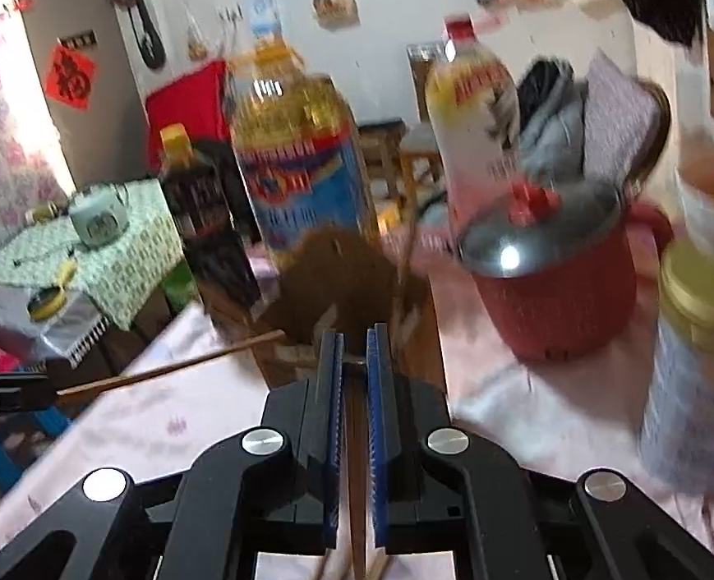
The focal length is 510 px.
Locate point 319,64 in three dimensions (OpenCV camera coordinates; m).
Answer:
(-0.213, -1.245, 2.605)

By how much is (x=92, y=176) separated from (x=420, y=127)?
193.5cm

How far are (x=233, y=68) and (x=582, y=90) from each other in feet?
7.474

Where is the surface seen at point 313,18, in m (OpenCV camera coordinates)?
(-0.241, -1.464, 2.456)

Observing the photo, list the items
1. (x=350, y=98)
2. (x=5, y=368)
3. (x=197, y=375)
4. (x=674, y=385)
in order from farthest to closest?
(x=350, y=98), (x=5, y=368), (x=197, y=375), (x=674, y=385)

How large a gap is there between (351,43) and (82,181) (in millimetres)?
1750

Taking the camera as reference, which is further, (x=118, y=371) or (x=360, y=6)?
(x=360, y=6)

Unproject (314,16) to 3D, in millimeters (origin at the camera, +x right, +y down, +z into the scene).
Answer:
(-236, -1471, 2449)

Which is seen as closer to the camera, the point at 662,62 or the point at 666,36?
the point at 666,36

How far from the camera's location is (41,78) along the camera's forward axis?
7.404 ft

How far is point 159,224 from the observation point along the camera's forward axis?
186.5 centimetres

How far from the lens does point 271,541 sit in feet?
0.246

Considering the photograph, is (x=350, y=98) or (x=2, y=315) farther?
(x=350, y=98)

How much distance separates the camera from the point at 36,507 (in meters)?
0.424

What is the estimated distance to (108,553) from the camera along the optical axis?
5.9 centimetres

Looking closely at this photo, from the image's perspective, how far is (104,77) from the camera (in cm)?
270.8

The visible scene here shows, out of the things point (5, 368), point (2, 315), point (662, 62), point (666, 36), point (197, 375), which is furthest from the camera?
point (662, 62)

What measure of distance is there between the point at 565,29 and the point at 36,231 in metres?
2.768

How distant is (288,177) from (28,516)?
0.509 meters

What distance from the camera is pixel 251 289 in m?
0.675

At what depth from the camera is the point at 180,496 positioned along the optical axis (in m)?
0.070

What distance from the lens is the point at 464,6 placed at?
85.03 inches

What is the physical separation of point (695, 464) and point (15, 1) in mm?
3197
